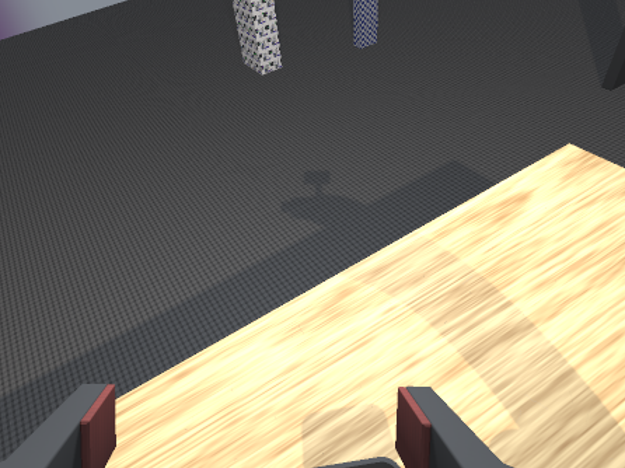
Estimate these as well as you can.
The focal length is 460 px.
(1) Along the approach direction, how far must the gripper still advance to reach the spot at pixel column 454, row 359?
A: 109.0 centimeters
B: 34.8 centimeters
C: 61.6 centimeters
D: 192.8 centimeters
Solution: B
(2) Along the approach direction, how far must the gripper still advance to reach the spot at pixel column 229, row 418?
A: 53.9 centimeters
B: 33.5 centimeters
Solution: B
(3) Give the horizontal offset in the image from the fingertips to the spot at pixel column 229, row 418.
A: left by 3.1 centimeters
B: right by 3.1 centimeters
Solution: A
